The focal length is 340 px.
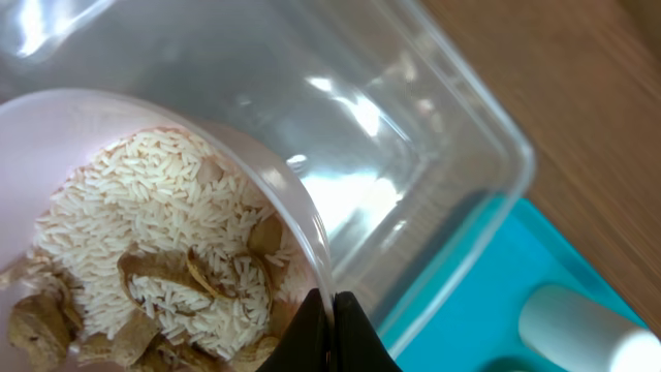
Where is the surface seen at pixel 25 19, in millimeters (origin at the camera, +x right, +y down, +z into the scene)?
(-197, -108, 214)

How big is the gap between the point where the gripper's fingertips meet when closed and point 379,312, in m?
0.222

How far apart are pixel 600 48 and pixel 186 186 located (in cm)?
41.8

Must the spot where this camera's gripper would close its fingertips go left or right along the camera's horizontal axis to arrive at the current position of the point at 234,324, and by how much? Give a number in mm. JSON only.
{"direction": "left", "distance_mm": 32}

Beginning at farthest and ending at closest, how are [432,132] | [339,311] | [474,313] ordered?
1. [474,313]
2. [432,132]
3. [339,311]

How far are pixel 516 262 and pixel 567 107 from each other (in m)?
0.164

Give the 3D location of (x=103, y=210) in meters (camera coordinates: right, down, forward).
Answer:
(-0.084, 0.008, 0.122)

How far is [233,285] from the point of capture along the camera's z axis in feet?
0.366

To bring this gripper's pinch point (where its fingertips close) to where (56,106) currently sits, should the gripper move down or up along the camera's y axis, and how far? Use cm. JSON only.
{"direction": "up", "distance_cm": 5.6}

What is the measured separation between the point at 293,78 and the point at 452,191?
172mm

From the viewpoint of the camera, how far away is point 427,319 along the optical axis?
1.019 feet

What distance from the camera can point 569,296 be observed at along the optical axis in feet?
1.034

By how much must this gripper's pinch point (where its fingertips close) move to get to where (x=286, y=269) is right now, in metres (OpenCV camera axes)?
(-0.014, -0.007, 0.016)

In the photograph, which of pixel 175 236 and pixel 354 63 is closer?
pixel 175 236

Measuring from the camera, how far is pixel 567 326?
0.292 m

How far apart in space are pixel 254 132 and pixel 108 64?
0.352 feet

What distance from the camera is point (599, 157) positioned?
351 millimetres

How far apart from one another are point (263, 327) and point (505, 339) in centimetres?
31.5

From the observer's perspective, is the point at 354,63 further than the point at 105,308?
Yes

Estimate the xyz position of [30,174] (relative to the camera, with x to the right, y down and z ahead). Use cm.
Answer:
(-9.7, -0.4, 10.7)

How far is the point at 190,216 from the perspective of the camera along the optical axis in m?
0.116

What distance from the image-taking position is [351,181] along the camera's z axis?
28.0 centimetres

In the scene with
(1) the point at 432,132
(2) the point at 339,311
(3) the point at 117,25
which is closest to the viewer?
(2) the point at 339,311

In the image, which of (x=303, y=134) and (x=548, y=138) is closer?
(x=303, y=134)

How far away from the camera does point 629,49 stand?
1.139ft

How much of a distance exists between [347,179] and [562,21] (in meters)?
0.267

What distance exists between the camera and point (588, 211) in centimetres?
35.3
